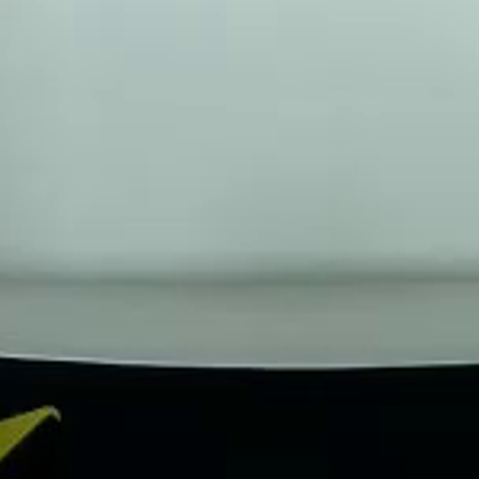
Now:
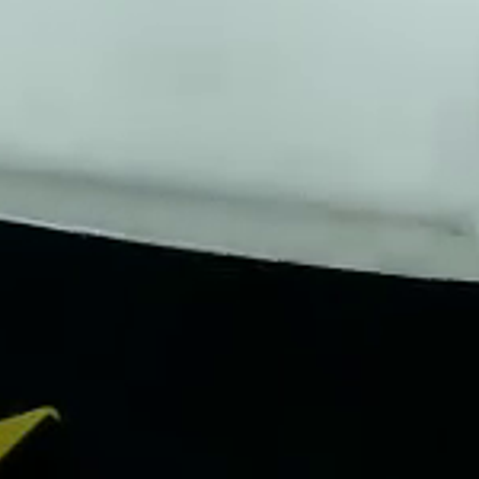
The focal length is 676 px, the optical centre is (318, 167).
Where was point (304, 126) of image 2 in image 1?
[423, 198]
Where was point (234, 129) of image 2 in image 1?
[356, 210]
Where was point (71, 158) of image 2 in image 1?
[193, 259]
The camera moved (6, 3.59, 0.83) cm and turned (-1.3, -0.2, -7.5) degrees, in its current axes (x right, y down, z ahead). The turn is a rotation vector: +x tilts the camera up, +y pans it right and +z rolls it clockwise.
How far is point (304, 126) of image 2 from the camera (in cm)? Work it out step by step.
In image 1: (423, 198)
Lens distortion: small
With the camera's turn undone = (423, 198) rotated by (1.3, 0.2, 7.5) degrees = (421, 196)
Disparity in x = 421 - 304 = 117 px
Pixels from centre = 421 - 318 = 103 px
Depth = (focal length * move right - pixels from centre * move ahead) / disparity = (676 * 6 - 103 * 0.83) / 117 = (4056 - 85.49) / 117 = 3970.51 / 117 = 33.9 cm
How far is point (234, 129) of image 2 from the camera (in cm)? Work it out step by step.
In image 1: (356, 210)
Lens distortion: small
With the camera's turn undone = (356, 210) rotated by (1.3, 0.2, 7.5) degrees = (353, 199)
Disparity in x = 353 - 234 = 119 px
Pixels from centre = 353 - 318 = 35 px
Depth = (focal length * move right - pixels from centre * move ahead) / disparity = (676 * 6 - 35 * 0.83) / 119 = (4056 - 29.05) / 119 = 4026.95 / 119 = 33.8 cm
